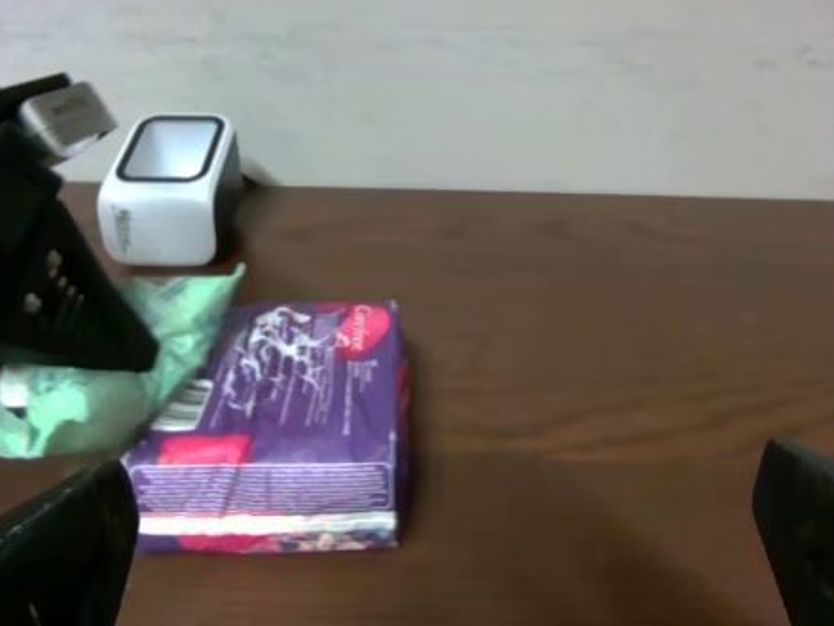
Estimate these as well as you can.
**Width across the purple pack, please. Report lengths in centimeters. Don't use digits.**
ten centimetres

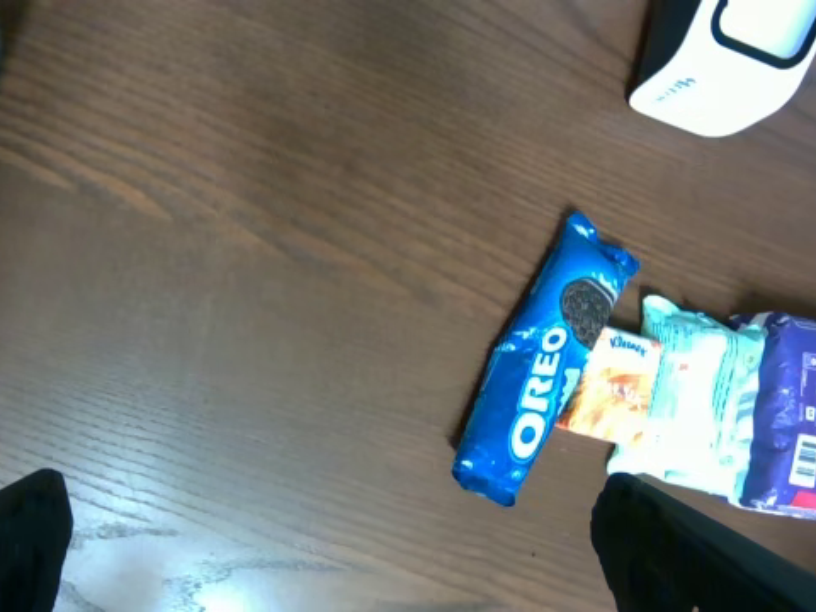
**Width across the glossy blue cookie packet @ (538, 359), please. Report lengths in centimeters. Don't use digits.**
five centimetres

